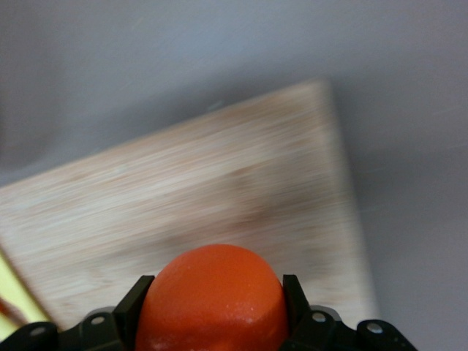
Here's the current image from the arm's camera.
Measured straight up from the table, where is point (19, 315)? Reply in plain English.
It's 1.6cm up.
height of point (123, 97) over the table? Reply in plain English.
It's 0.0cm up.
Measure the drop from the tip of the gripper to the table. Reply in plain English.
The drop is 4.3cm.
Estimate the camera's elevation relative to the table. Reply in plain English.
It's 17.4cm up.
